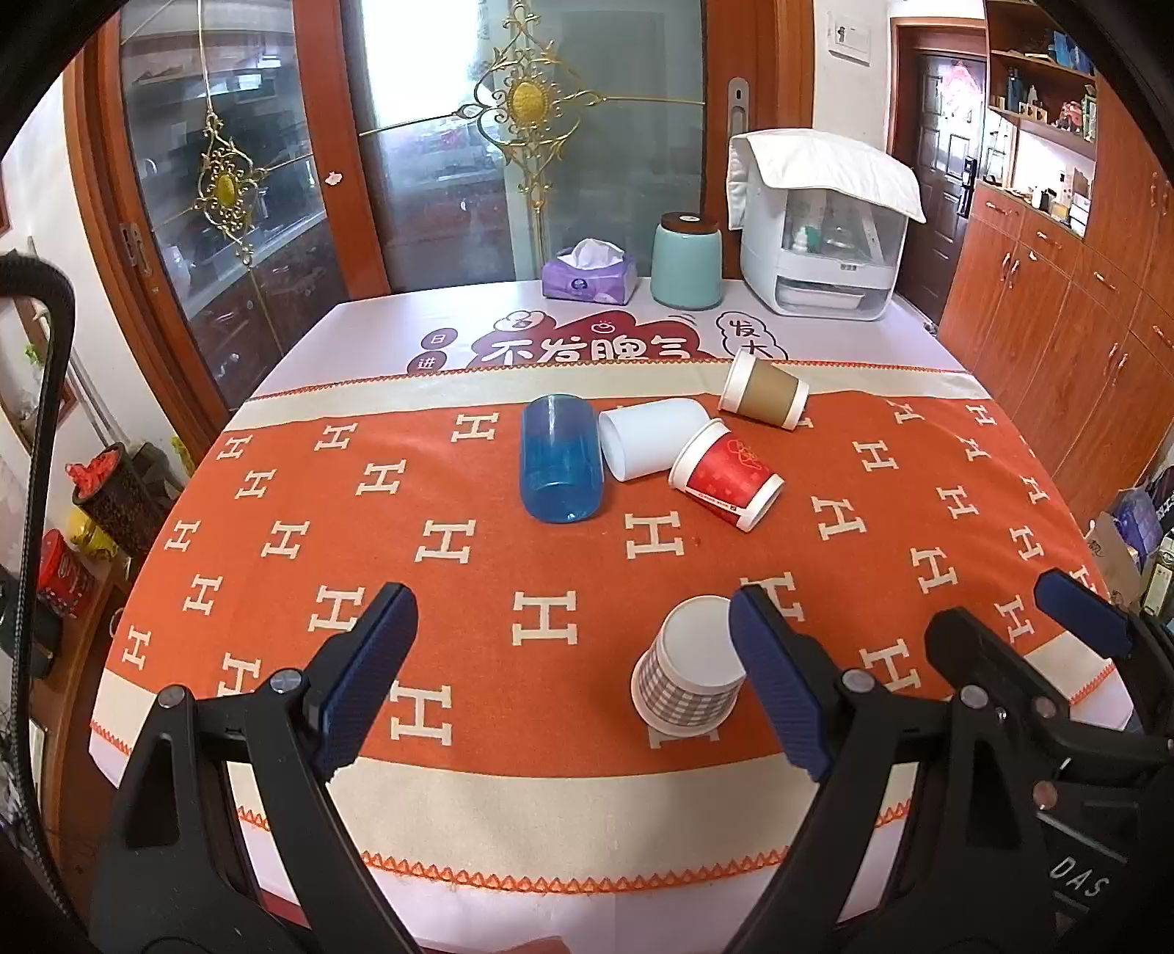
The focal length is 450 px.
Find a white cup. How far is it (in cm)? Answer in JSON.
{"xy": [650, 436], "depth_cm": 38.6}
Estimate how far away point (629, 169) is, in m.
0.685
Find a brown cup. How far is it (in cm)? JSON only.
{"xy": [763, 390], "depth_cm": 43.0}
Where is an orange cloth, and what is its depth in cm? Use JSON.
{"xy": [456, 543], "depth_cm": 37.5}
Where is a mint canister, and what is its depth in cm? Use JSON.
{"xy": [686, 261], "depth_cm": 61.4}
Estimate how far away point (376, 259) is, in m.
0.753
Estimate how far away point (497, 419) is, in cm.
49.3
